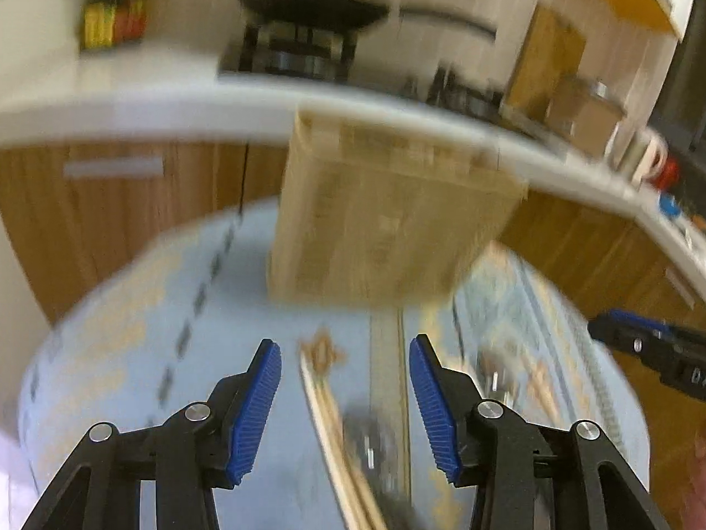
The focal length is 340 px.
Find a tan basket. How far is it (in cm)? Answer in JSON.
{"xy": [389, 216], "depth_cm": 23.2}
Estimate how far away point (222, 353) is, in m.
0.232
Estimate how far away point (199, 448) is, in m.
0.065
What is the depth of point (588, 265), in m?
0.869
